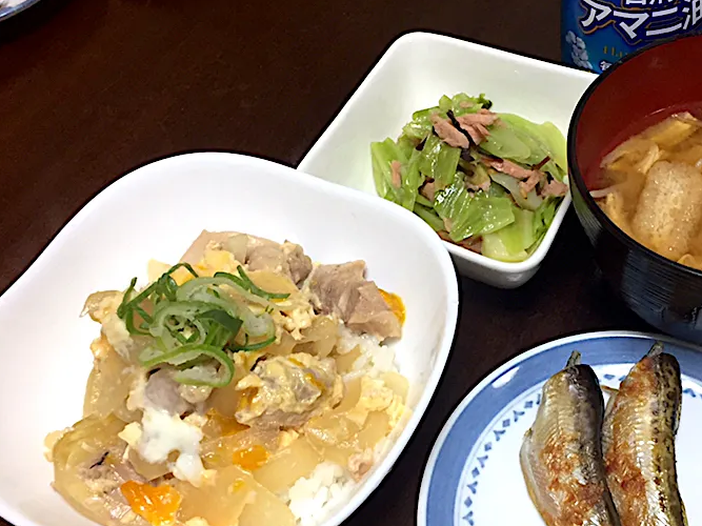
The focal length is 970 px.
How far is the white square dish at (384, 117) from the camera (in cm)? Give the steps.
Edge pixels: (357, 86), (564, 218)
Real span ~ 11.2 cm
Span in pixels = sqrt((564 - 357)**2 + (218 - 86)**2) = 246 px
Distance from the camera = focal length * real span / span in pixels = 970 * 11.2 / 246 = 44.2 cm
